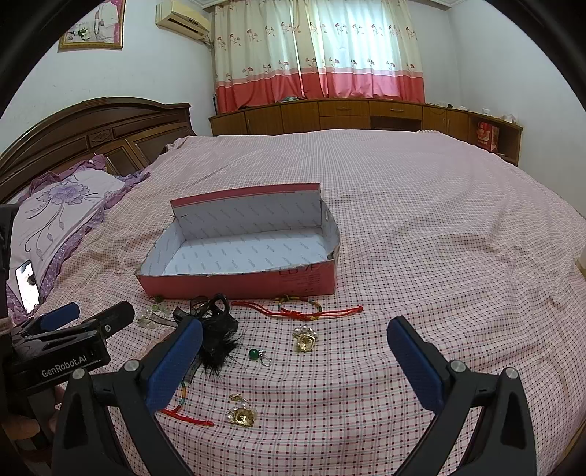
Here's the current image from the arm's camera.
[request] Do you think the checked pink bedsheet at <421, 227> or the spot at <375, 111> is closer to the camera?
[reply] the checked pink bedsheet at <421, 227>
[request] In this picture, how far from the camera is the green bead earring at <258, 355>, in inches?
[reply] 7.9 in
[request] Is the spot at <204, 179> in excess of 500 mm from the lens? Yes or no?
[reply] yes
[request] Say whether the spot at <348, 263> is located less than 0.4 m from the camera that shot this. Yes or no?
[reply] yes
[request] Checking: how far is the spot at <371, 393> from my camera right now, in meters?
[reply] 0.151 m
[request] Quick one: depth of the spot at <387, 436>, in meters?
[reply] 0.117 m
